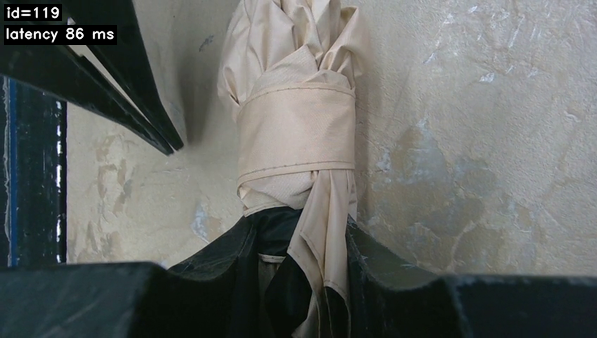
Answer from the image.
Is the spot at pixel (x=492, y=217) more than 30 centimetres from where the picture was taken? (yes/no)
No.

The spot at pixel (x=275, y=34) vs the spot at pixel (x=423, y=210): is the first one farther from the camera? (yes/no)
No.

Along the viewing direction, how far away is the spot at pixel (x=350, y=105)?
11.4 centimetres.

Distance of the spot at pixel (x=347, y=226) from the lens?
10.8 centimetres.

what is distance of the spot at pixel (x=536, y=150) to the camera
12.2 centimetres.

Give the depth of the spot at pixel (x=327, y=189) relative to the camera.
10.4 centimetres.

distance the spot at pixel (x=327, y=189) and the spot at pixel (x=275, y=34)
5.7 centimetres.

